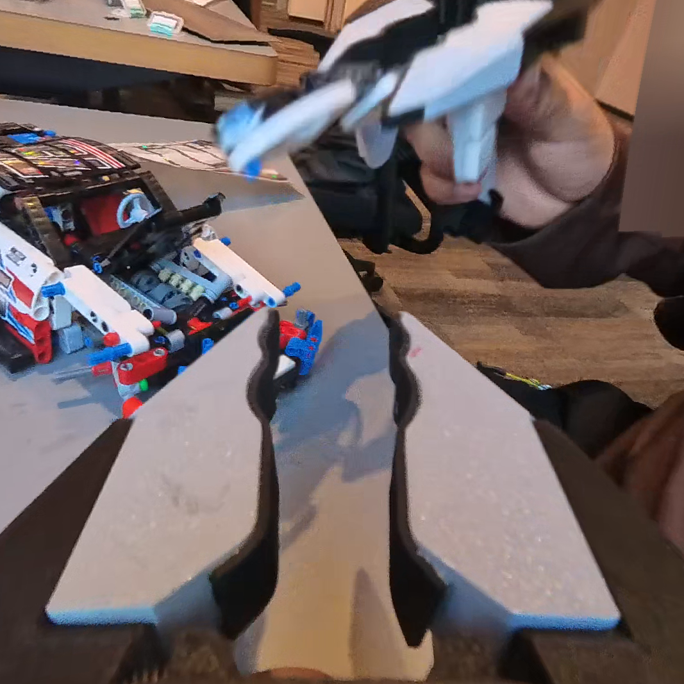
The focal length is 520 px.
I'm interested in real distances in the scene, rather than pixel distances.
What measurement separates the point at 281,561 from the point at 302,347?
0.104 meters

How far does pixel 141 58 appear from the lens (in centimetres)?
57.0

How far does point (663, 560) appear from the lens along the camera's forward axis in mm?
69

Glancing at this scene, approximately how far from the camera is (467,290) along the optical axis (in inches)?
75.60

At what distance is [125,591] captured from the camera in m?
0.064

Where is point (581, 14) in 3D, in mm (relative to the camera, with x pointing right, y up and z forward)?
(93, 126, 208)

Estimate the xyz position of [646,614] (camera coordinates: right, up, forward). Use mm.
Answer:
(37, -34, 62)

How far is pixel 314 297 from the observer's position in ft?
1.147

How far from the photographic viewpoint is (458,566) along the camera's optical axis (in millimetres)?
67

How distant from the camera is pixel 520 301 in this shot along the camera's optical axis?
1933 mm

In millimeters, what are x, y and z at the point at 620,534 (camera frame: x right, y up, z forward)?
(39, -28, 72)

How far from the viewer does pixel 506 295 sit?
1.952 metres

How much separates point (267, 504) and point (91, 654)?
28 mm

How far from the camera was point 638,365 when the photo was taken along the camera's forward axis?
171.7 cm
